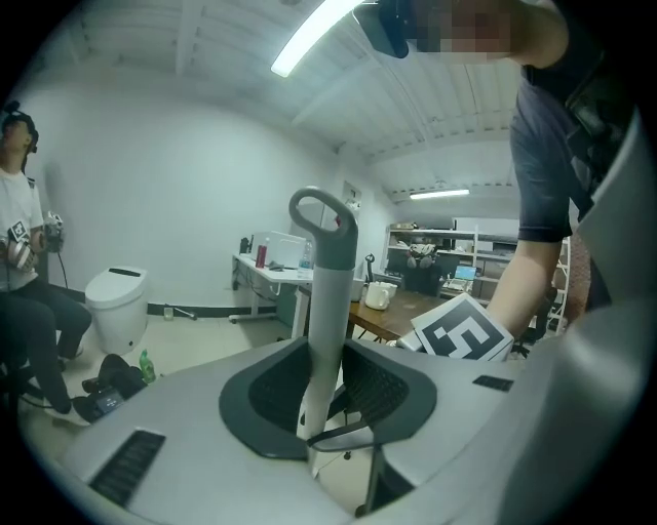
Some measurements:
Q1. Depth-wise, which is further back, the spot at pixel 419,180 or the spot at pixel 383,120?
A1. the spot at pixel 419,180

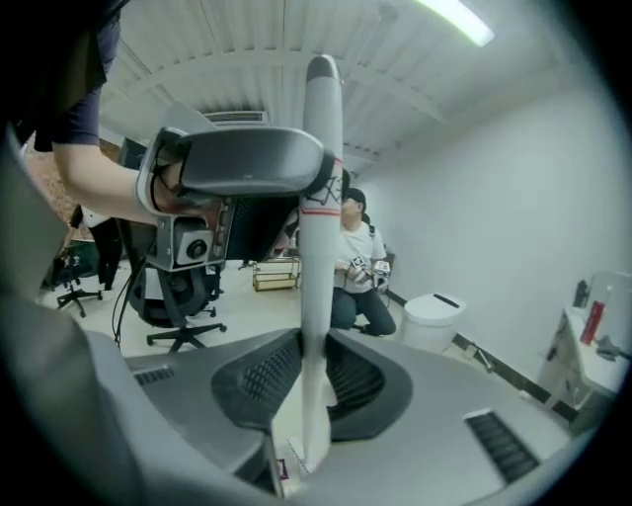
Q2. Depth-wise, which is further back, the spot at pixel 381,194 or the white bin seen at 434,317?
A2. the spot at pixel 381,194

